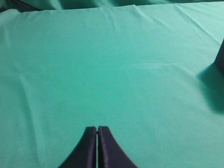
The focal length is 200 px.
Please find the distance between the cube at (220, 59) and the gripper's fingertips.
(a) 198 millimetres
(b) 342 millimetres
(b)
